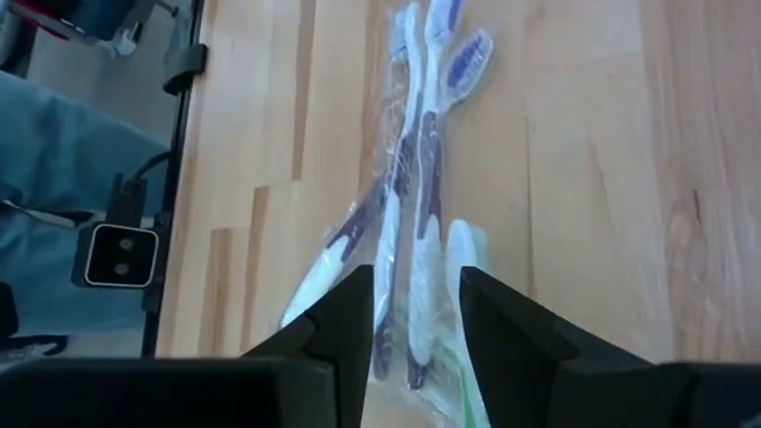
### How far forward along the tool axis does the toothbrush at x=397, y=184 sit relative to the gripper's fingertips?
Counting only the direction the gripper points, the toothbrush at x=397, y=184 is ahead of the jaw tips by 7.4 cm.

